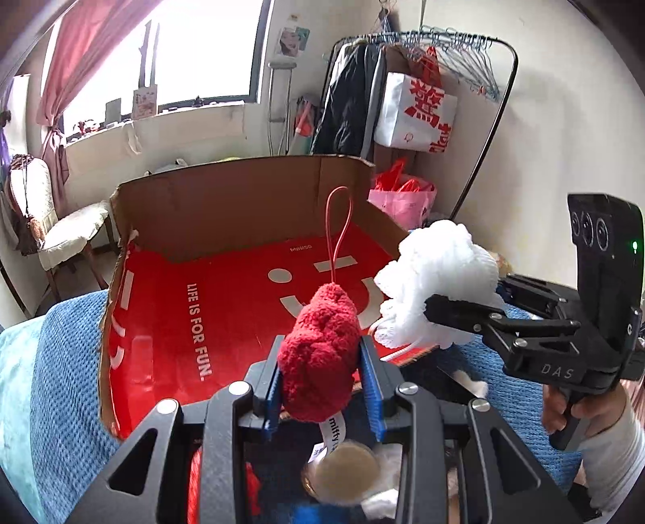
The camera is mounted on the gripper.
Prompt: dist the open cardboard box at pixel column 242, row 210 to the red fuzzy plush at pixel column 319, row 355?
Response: approx 0.264 m

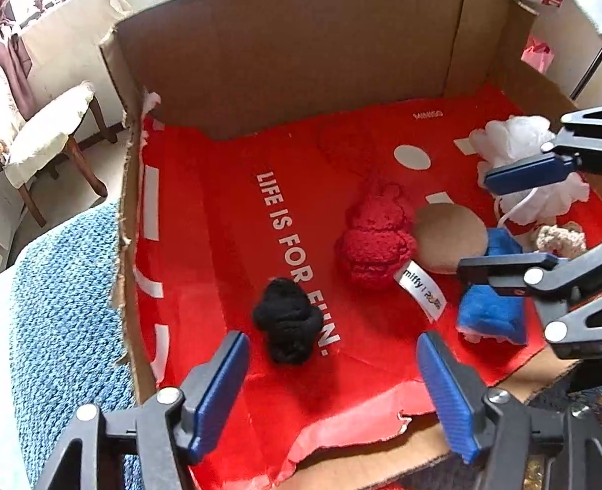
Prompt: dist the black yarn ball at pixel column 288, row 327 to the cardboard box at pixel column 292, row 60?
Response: approx 0.184 m

